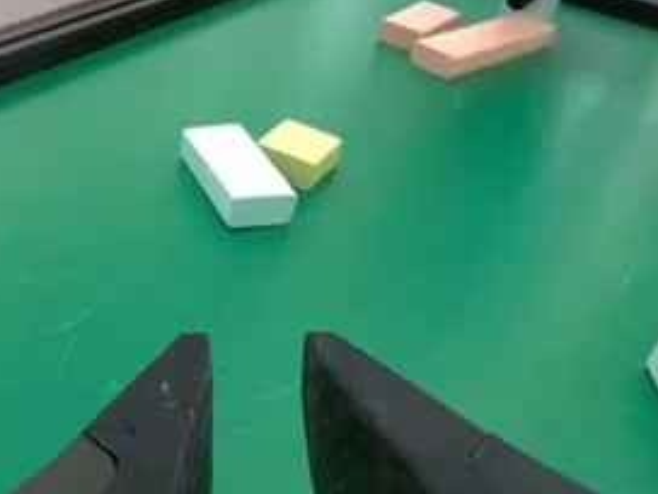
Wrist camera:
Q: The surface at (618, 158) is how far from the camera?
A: Approximately 44.0cm.
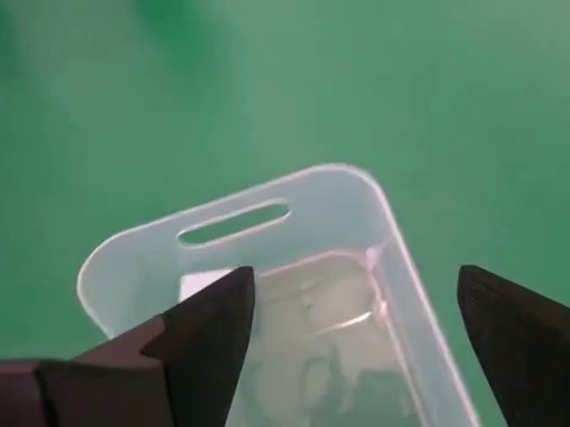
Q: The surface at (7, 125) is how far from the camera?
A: Approximately 35.6cm.
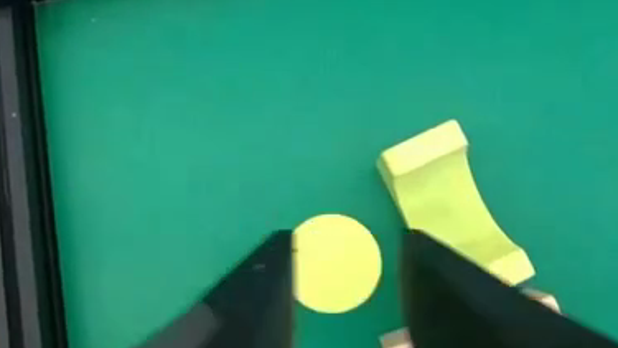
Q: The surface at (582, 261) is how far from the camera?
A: Approximately 20.8cm.
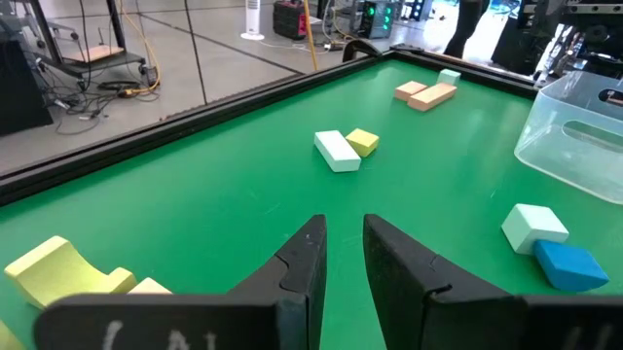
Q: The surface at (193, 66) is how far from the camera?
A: Approximately 269.4cm.
